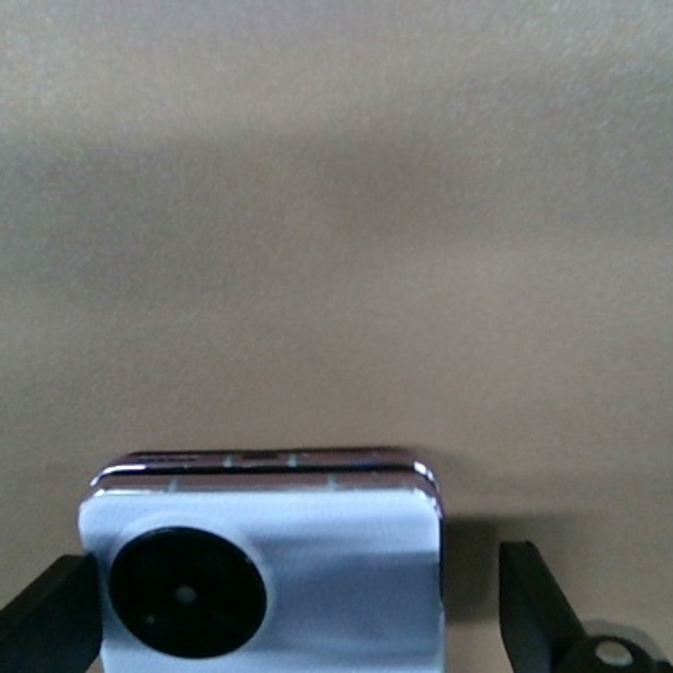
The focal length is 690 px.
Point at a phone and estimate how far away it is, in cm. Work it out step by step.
Location: (264, 590)
Edge pixels: (101, 588), (440, 588)
Size in the image = 440 − 101 = 339 px
True size ≈ 6.8 cm
Distance from the camera = focal length × true size ÷ size in the image = 690 × 6.8 ÷ 339 = 13.8 cm
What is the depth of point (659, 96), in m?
0.122
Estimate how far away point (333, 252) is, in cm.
13.3
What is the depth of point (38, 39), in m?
0.124
